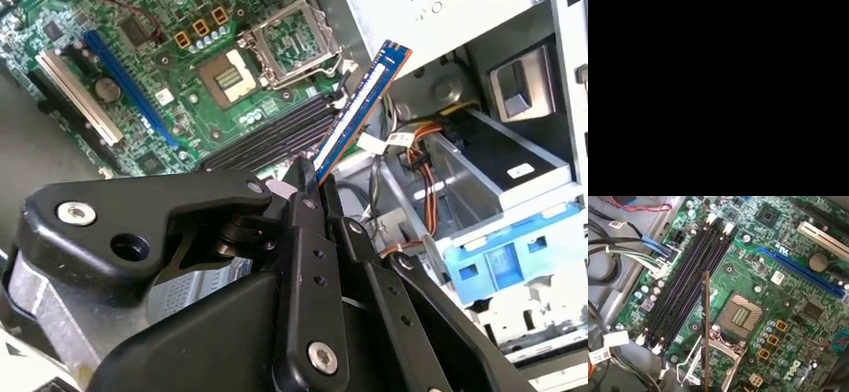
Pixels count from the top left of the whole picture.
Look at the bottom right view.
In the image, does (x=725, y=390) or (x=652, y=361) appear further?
(x=652, y=361)

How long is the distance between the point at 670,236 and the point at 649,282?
0.181 feet

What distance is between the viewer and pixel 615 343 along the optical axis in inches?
12.04

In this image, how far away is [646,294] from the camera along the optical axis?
1.094 ft

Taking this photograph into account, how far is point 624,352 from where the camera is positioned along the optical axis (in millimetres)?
344

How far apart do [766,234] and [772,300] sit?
0.072 meters

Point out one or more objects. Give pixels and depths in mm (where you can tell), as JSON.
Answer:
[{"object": "ram", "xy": [705, 336]}, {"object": "CPU socket", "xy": [743, 318], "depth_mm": 349}]

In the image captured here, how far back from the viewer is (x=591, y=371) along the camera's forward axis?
0.992 feet

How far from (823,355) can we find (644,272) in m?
0.223

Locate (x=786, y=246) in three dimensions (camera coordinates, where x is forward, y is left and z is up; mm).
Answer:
(350, -73, 52)

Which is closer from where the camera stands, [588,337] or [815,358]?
[588,337]

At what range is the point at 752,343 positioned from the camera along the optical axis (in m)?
0.352

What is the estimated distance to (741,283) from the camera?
0.347 meters

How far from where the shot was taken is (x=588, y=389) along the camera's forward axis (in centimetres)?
34.4

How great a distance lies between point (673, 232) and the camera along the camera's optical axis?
334 millimetres

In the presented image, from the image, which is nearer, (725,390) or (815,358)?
(725,390)

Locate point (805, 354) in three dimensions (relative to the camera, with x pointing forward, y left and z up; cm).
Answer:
(36.1, -9.8, -6.8)

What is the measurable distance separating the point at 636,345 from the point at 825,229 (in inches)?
9.57
